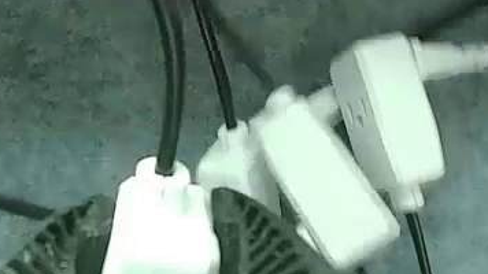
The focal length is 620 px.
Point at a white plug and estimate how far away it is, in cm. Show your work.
Pixel: (348, 223)
Edge pixels: (288, 197), (349, 155)
Size in pixels = √((349 - 288)² + (197 - 155)²) = 74 px
Physical size ≈ 2.4 cm
Distance = focal length × physical size / size in pixels = 620 × 2.4 / 74 = 20.1 cm
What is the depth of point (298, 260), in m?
0.101
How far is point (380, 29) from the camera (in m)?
0.267
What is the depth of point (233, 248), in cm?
11.1
